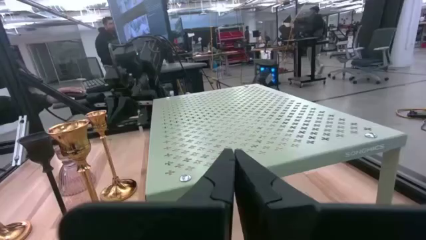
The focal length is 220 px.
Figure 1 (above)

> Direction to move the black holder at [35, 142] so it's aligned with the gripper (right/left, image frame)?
right
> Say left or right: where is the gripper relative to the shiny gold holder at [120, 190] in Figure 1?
right
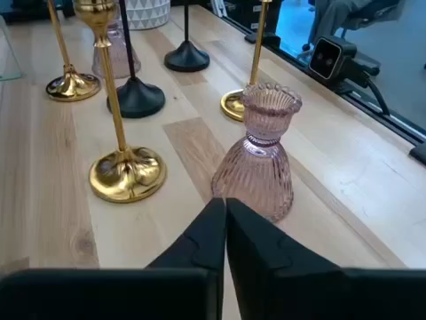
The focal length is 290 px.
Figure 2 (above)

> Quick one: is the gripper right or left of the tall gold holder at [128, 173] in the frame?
right
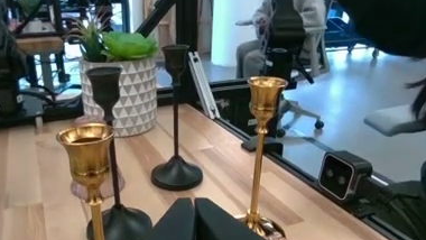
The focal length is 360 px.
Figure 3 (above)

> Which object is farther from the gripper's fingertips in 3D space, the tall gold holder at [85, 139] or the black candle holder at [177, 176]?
the black candle holder
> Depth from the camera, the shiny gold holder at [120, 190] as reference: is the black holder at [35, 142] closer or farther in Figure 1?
closer
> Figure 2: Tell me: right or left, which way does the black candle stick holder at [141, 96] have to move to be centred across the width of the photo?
right
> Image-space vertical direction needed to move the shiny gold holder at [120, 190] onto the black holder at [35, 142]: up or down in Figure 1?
up
